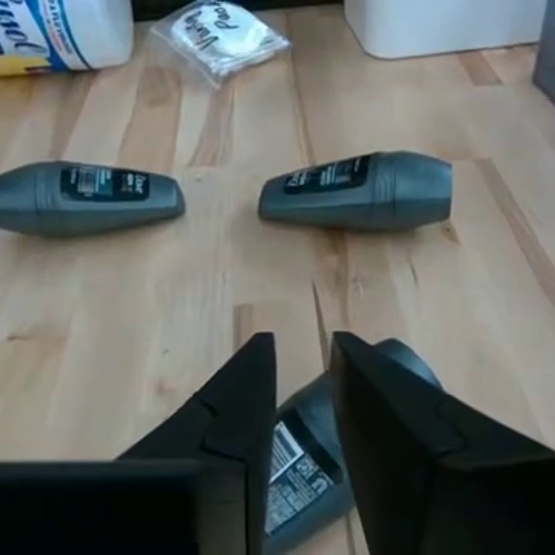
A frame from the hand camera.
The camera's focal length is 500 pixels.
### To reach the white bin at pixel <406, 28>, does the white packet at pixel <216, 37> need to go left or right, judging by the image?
right

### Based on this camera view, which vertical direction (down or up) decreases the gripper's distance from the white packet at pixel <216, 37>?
up

